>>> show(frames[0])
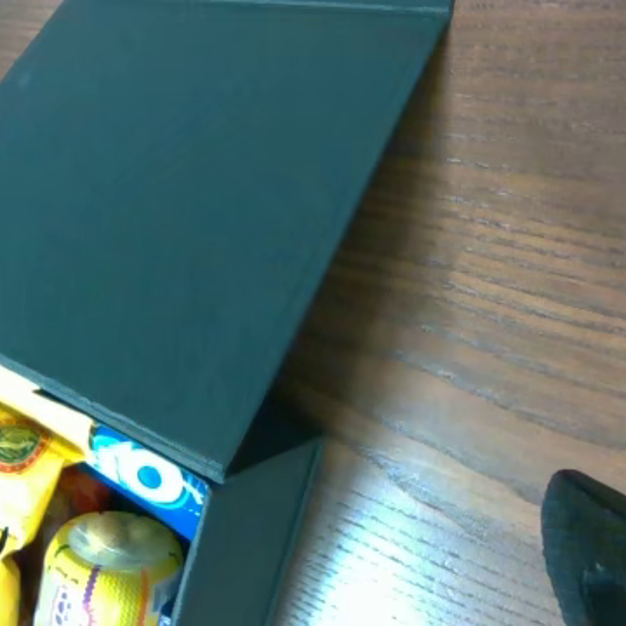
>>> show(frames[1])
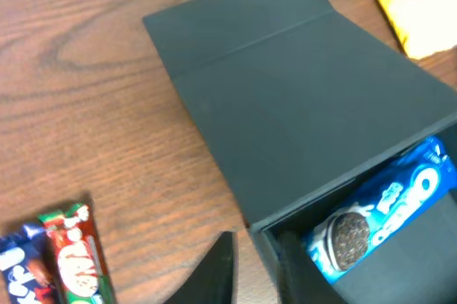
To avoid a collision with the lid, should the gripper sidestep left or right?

left

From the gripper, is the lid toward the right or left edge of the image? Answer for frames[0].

left

